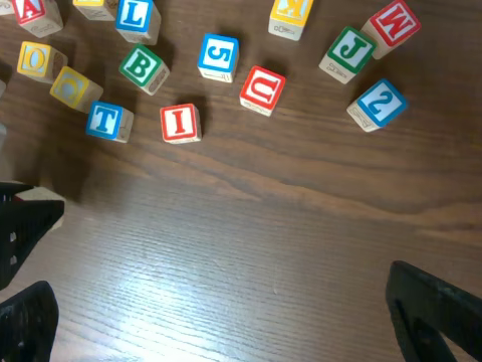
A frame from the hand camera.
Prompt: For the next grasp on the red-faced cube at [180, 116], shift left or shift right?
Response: left

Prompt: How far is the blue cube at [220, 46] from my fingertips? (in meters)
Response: 0.234

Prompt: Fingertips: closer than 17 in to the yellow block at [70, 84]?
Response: yes

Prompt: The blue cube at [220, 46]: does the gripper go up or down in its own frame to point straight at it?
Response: up

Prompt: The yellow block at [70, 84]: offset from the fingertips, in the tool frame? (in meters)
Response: 0.127 left, 0.027 up and 0.229 forward

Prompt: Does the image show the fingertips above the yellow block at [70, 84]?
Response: no

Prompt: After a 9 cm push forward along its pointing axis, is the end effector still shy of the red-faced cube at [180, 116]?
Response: yes

